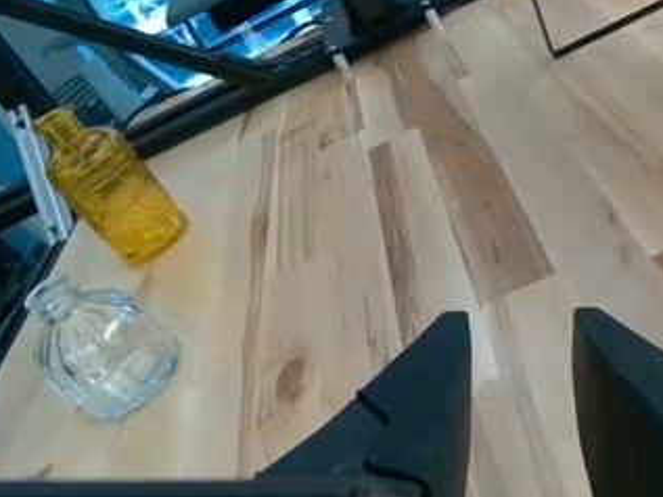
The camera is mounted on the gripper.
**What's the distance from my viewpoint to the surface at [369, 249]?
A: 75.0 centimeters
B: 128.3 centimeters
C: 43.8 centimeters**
C

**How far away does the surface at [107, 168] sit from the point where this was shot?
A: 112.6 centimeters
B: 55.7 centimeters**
B

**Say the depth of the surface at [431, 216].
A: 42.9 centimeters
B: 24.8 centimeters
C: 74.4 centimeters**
A

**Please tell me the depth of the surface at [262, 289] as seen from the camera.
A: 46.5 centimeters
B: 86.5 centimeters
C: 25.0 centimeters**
A

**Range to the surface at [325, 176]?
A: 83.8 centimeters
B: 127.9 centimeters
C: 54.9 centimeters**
C

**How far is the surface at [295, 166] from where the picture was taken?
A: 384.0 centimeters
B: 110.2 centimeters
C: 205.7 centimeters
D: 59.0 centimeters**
D

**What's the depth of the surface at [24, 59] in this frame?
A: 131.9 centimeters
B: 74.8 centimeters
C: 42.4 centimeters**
B

